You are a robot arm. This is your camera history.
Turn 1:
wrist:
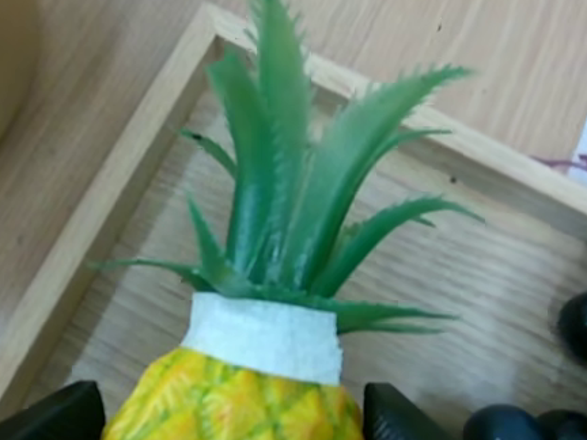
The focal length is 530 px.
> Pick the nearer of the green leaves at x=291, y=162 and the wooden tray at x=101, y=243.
the green leaves
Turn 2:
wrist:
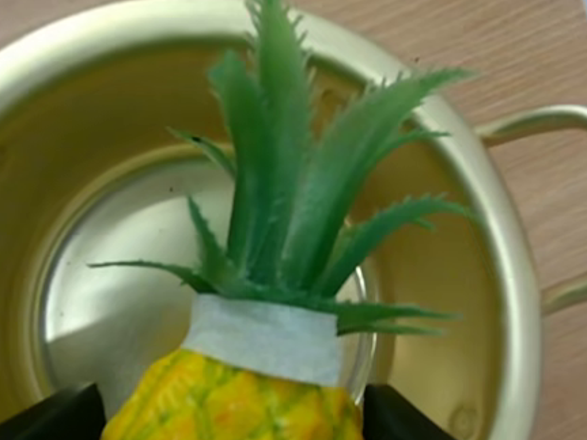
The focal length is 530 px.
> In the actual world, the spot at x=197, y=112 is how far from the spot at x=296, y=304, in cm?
9.2 cm
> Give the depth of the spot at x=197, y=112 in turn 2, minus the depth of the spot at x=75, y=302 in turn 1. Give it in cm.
2.8 cm
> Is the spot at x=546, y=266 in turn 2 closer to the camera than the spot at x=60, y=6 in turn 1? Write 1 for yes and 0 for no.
0
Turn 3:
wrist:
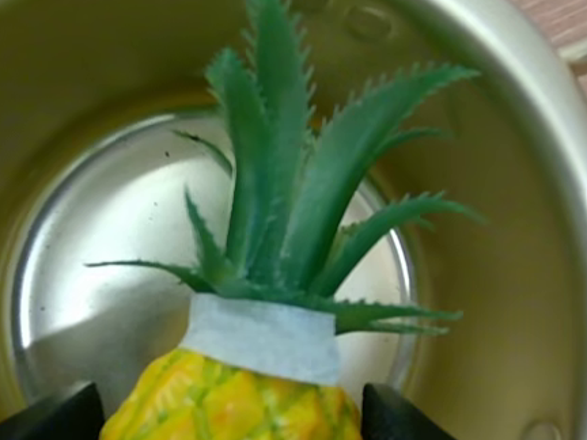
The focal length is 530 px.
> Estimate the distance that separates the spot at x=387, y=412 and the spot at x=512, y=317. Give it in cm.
4.9 cm
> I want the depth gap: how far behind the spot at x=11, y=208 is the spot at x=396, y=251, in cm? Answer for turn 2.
3.1 cm
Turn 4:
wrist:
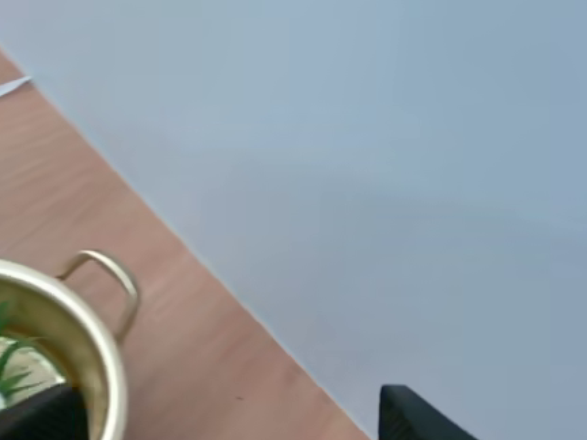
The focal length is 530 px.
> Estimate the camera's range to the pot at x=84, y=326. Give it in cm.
30.0 cm
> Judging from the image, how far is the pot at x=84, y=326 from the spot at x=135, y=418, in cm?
9.5 cm
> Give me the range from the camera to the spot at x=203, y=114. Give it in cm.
35.2 cm
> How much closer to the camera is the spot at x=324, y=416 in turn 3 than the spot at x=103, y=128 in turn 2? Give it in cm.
7.0 cm
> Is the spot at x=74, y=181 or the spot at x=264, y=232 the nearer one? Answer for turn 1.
the spot at x=264, y=232
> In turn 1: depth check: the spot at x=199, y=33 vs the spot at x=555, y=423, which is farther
the spot at x=199, y=33
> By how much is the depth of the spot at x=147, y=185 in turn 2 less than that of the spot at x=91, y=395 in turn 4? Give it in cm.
10.1 cm
